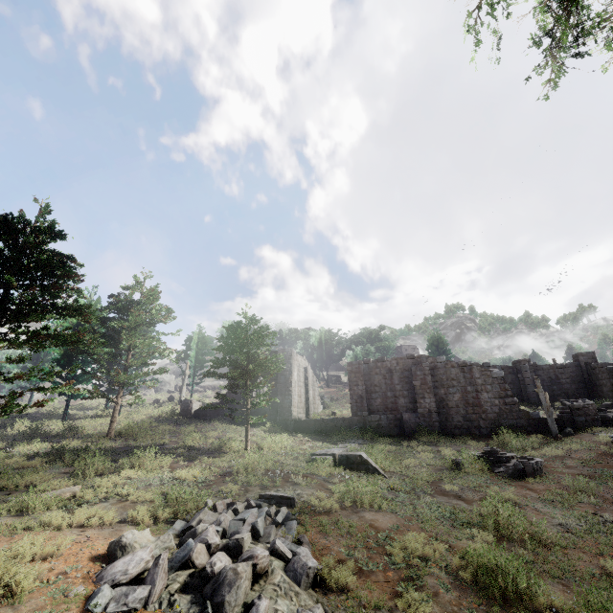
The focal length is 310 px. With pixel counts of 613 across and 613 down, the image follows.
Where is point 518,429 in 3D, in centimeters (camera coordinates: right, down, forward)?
(1408, 817, 2034)

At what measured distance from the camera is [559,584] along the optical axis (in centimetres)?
659

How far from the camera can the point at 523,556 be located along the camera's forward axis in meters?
7.46

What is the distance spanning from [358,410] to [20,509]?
2006cm

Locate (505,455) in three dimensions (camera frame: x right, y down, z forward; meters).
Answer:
(9.49, 7.11, 14.64)

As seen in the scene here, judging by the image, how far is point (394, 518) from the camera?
29.7 feet

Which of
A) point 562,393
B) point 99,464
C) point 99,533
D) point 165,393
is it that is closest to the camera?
point 99,533

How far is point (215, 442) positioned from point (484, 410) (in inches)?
716

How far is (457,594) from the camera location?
5.86 metres

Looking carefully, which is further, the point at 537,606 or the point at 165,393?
the point at 165,393

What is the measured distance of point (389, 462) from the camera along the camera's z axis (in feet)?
53.7

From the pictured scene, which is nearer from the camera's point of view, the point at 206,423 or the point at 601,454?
the point at 601,454

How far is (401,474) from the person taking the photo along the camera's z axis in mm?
14211

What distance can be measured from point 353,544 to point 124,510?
643cm

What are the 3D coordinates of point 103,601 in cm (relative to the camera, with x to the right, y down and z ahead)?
(-310, 450, 469)

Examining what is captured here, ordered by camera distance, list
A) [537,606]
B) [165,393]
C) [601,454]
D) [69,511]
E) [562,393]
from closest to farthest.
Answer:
1. [537,606]
2. [69,511]
3. [601,454]
4. [562,393]
5. [165,393]

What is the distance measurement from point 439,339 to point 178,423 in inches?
1557

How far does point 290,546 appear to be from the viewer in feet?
23.0

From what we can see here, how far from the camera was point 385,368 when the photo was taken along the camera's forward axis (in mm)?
24719

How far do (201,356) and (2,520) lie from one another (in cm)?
3401

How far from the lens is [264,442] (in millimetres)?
17625

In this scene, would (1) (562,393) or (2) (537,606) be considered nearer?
(2) (537,606)

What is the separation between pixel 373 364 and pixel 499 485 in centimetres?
1299
